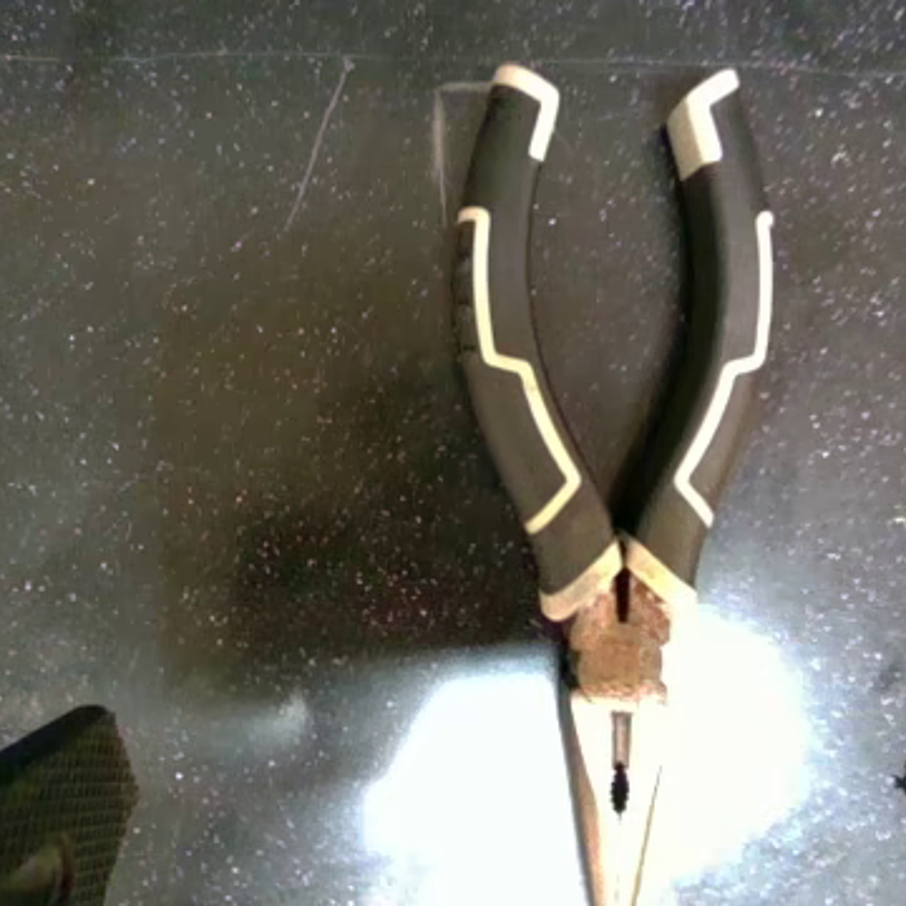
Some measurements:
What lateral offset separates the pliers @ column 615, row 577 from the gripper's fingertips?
Right: 1.7cm
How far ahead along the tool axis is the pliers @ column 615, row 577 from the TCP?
Around 5.1cm
